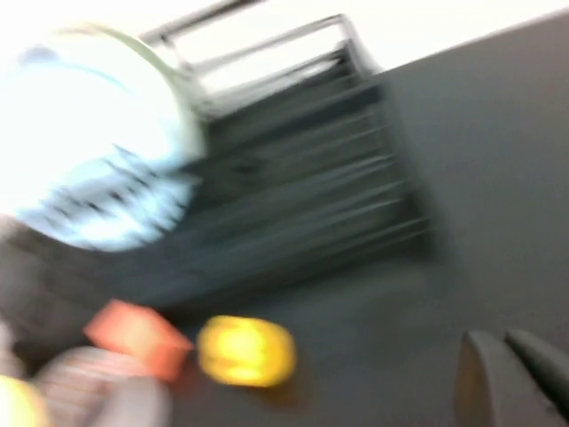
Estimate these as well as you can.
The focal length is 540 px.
The z-distance from the camera to pixel 565,116 is 18.1 inches.
The z-distance from the camera to pixel 16,52 is 18.3 inches.
The z-distance from the camera to the rack at pixel 312,222 is 18.4 inches.
